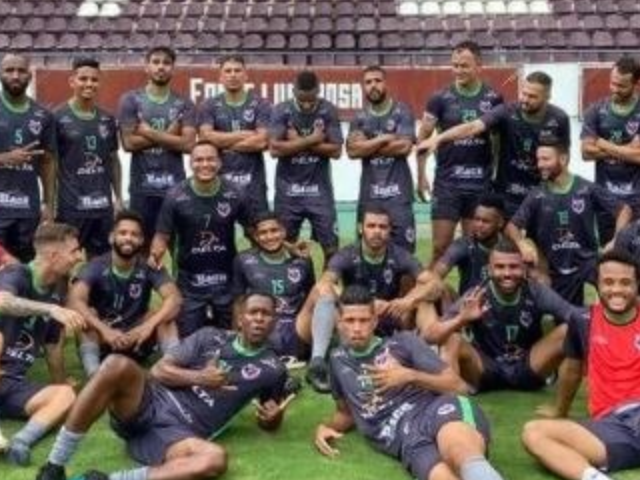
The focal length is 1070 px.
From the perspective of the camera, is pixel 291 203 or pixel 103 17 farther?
pixel 103 17

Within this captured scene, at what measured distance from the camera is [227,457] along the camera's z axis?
500 centimetres

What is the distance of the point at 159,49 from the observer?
765 centimetres

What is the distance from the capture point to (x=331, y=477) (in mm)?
4918

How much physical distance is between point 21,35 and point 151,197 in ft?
31.3

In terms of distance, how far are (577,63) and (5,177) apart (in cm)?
959

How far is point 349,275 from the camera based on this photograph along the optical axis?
6810 mm

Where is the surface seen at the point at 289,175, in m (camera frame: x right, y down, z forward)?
(-0.24, -0.50, 8.15)

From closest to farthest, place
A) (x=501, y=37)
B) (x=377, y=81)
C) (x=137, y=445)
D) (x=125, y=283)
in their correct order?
(x=137, y=445) → (x=125, y=283) → (x=377, y=81) → (x=501, y=37)

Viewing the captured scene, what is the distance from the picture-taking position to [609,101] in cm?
761

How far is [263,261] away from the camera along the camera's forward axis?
7.03 metres

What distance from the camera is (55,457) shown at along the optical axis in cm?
465

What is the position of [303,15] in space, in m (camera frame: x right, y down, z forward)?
(-0.27, -3.60, 16.90)

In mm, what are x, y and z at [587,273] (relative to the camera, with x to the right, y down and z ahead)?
(1753, 215, 7023)

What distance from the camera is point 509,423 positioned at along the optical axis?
19.1 feet

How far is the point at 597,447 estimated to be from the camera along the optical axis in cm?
487

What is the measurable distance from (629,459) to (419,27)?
1249 cm

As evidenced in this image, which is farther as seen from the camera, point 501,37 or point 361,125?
point 501,37

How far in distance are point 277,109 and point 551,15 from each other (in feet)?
32.8

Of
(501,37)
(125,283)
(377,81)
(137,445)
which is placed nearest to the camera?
(137,445)

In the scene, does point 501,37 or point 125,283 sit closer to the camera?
point 125,283

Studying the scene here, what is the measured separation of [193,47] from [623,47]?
640 cm

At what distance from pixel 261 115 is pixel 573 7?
10.5m
